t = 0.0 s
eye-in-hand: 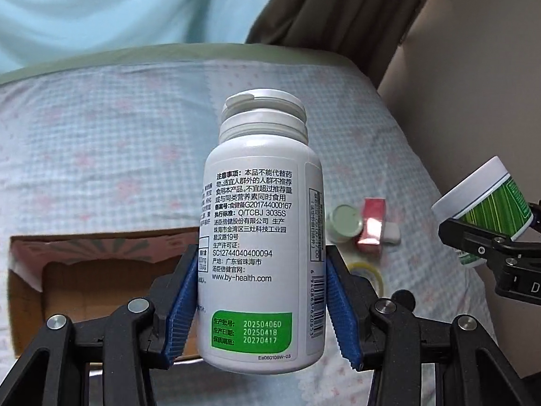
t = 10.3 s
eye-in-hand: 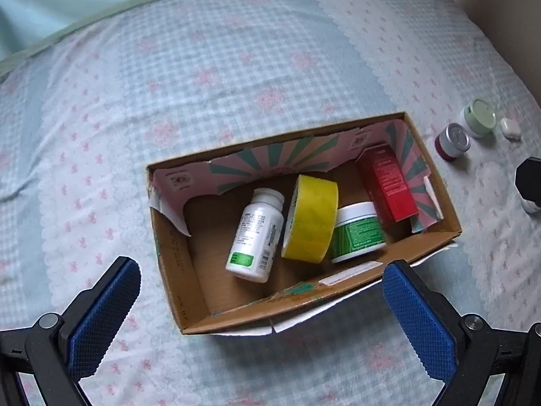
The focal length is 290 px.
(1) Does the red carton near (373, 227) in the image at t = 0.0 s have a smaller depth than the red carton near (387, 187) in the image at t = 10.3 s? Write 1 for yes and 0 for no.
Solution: 0
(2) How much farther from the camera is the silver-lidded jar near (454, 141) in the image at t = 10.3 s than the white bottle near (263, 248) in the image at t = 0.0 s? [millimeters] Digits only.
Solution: 295
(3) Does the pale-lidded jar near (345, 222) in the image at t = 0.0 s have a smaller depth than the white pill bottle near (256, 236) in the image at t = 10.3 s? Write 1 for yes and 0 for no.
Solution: 0
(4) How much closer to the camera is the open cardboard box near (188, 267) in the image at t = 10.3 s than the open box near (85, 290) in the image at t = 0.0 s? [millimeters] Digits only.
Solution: 56
